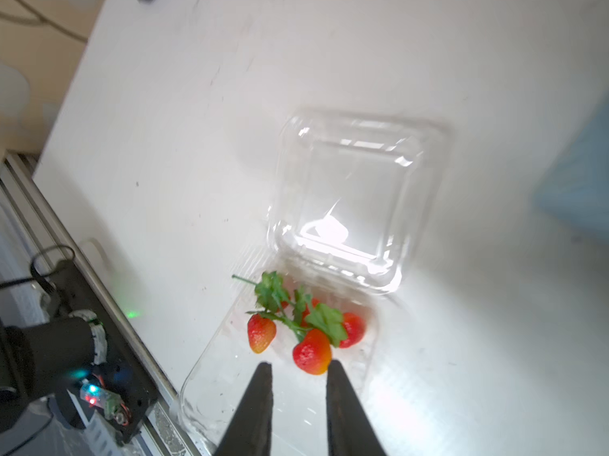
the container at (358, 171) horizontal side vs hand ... Right
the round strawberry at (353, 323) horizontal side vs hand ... Right
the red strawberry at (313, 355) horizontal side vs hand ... Right
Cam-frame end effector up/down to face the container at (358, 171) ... Up
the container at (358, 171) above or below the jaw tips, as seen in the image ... Above
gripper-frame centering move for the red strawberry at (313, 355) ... Right 1 centimetre and down 5 centimetres
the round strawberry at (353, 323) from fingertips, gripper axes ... Right 4 centimetres, down 5 centimetres and forward 7 centimetres
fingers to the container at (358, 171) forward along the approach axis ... 13 centimetres
